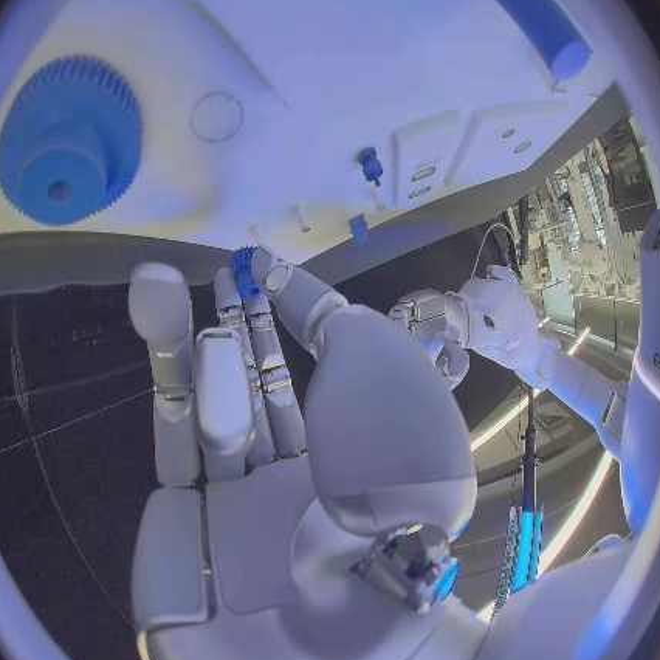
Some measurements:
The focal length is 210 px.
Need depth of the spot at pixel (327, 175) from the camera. 14.3cm from the camera.
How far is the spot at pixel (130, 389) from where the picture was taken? The depth is 43.0cm.
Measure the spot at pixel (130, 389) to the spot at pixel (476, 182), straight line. That's roughly 86.2cm.
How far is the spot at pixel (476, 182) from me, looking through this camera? 21.6cm.
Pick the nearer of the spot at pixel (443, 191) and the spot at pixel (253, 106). The spot at pixel (253, 106) is nearer the lens.
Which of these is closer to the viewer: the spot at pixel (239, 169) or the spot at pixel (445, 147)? The spot at pixel (239, 169), I think.
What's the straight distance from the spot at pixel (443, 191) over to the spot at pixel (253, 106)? It's about 25.2cm.
